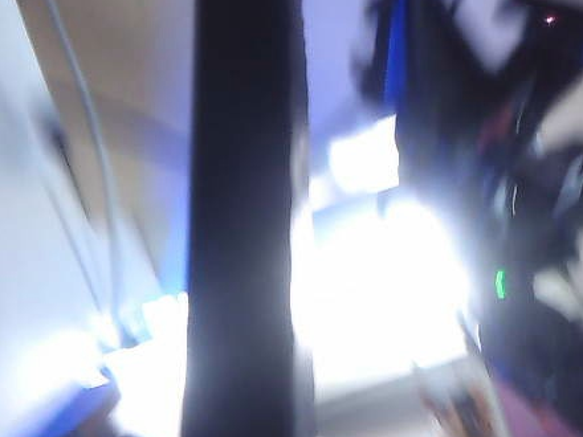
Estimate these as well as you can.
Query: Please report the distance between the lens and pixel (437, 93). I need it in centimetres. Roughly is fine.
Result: 30 centimetres
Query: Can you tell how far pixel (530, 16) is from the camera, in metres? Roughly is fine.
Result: 0.33 metres
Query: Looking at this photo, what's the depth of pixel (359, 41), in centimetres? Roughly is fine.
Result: 51 centimetres
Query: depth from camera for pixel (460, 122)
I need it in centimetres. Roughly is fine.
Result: 31 centimetres
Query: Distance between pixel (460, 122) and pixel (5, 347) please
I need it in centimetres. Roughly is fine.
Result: 29 centimetres
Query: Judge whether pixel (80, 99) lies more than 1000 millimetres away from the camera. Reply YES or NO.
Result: NO
